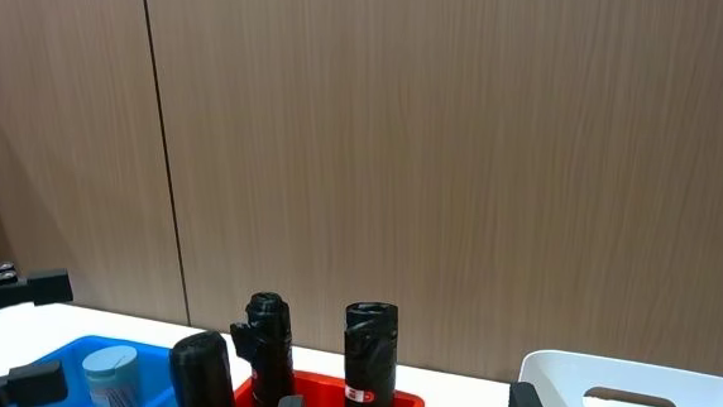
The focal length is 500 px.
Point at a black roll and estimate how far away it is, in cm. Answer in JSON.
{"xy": [370, 333], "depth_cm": 41.2}
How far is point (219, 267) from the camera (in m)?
0.69
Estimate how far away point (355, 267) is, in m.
0.63
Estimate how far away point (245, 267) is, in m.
0.68
